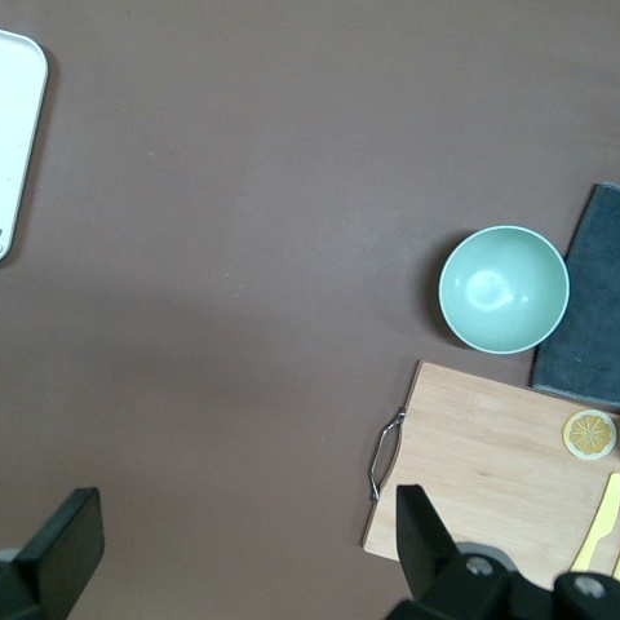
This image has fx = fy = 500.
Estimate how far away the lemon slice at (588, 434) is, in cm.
54.7
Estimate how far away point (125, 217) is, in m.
0.581
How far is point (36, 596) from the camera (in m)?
0.110
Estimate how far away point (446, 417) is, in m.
0.569
